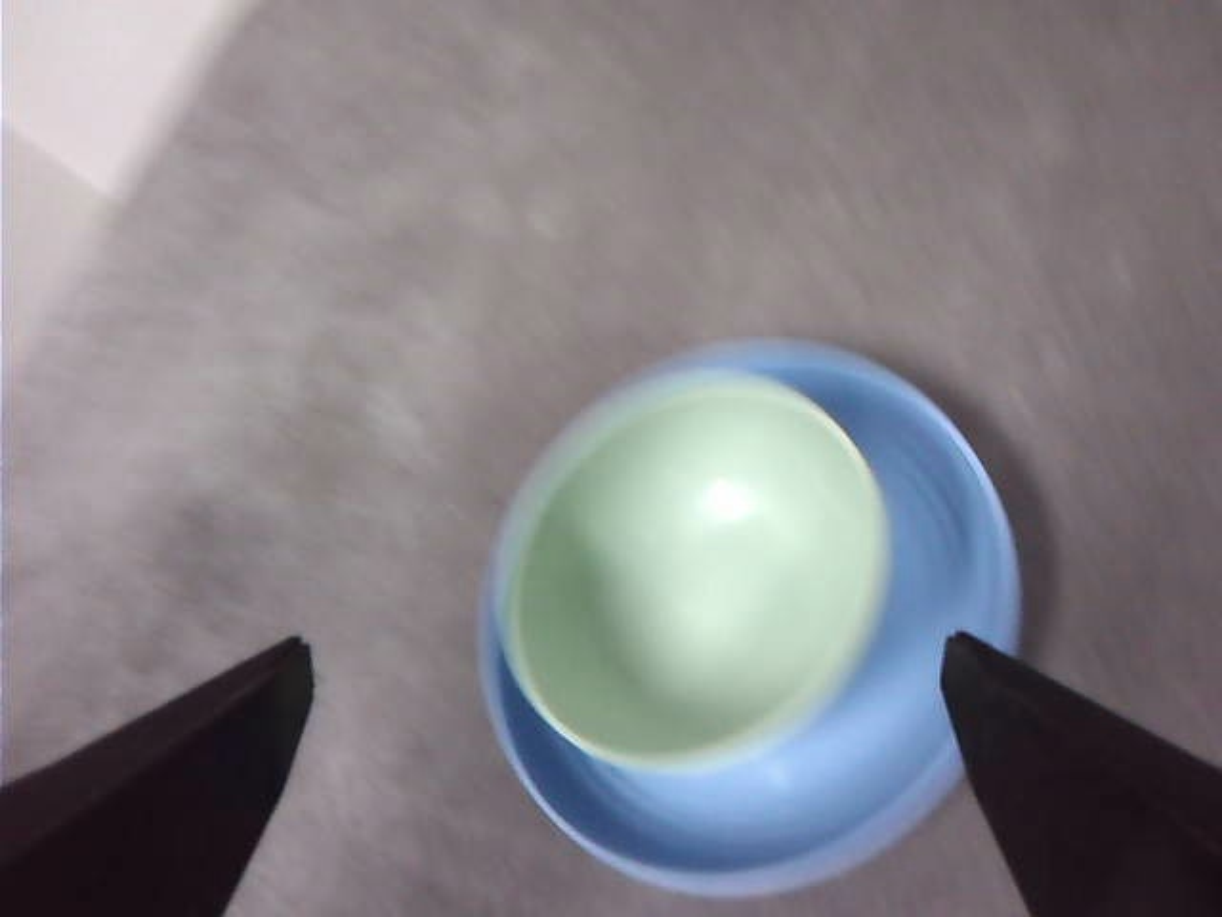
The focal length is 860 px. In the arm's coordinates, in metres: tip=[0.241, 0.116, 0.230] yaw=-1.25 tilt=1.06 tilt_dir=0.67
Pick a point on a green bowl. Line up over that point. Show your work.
Green bowl: at (697, 574)
Where the gripper would land: (963, 870)
Gap right in the picture ≈ -0.077 m
Gap up in the picture ≈ 0.111 m
Picture right, in the arm's axes = (cos(yaw), sin(yaw)) = (cos(-1.25), sin(-1.25)) = (0.315, -0.949)
Picture up, in the arm's axes = (-sin(yaw), cos(yaw)) = (0.949, 0.315)
Move = gap right × picture right + gap up × picture up = -0.077 × (0.315, -0.949) + 0.111 × (0.949, 0.315) = (0.081, 0.108) m
Goal = tip + move = (0.241, 0.116) + (0.081, 0.108) = (0.322, 0.224) m
Distance to move = √(0.081² + 0.108²) = 0.135 m
Lined up to begin with (within 0.02 m)? 0.135 ≥ 0.02, so no
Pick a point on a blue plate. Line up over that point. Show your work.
Blue plate: at (774, 820)
Where the gripper would land: (963, 870)
Gap right in the picture ≈ -0.059 m
Gap up in the picture ≈ 0.019 m
Picture right, in the arm's axes = (cos(yaw), sin(yaw)) = (cos(-1.25), sin(-1.25)) = (0.315, -0.949)
Picture up, in the arm's axes = (-sin(yaw), cos(yaw)) = (0.949, 0.315)
Move = gap right × picture right + gap up × picture up = -0.059 × (0.315, -0.949) + 0.019 × (0.949, 0.315) = (-0.001, 0.062) m
Goal = tip + move = (0.241, 0.116) + (-0.001, 0.062) = (0.240, 0.178) m
Distance to move = √((-0.001)² + 0.062²) = 0.062 m
Lined up to begin with (within 0.02 m)? 0.062 ≥ 0.02, so no
